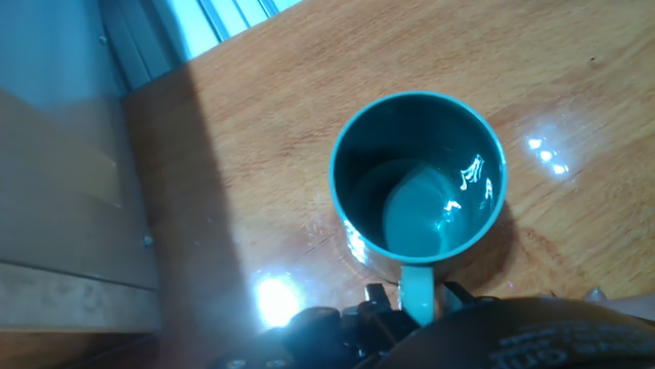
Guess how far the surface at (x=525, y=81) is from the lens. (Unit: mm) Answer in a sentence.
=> The image puts the surface at (x=525, y=81) at a depth of 339 mm.
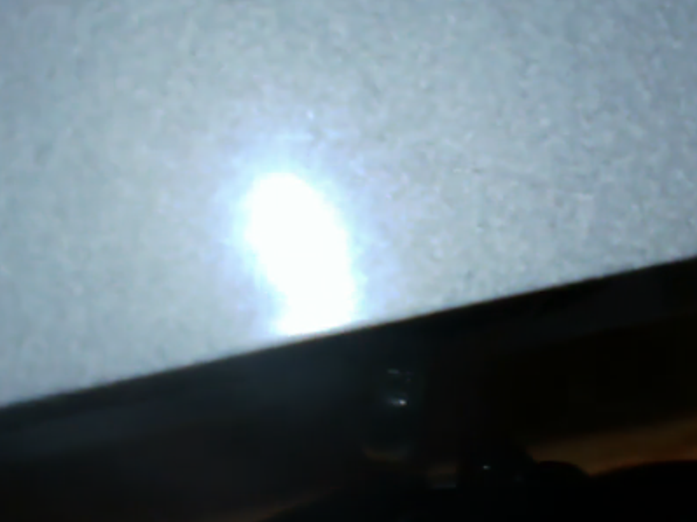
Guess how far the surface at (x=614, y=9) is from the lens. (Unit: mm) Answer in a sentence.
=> The image puts the surface at (x=614, y=9) at a depth of 80 mm.
